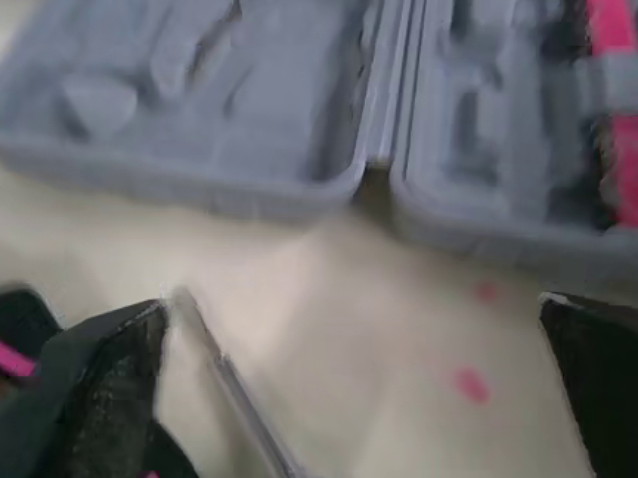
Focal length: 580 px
Query: From this vantage point, how far off is the spot at pixel 454,114? Tell me briefly.
Result: It's roughly 18.9 cm from the lens.
Query: Can you tell how far the spot at pixel 206,369 is from the camera? Tell me briefly.
Result: It's about 14.4 cm away.
Query: I'd like the distance from the camera to the spot at pixel 429,191. Tell me briefly.
Result: It's about 16.6 cm away.
Query: Checking: how far is the spot at pixel 458,182 from my camera right now? Tell me briefly.
Result: The depth is 17.1 cm.
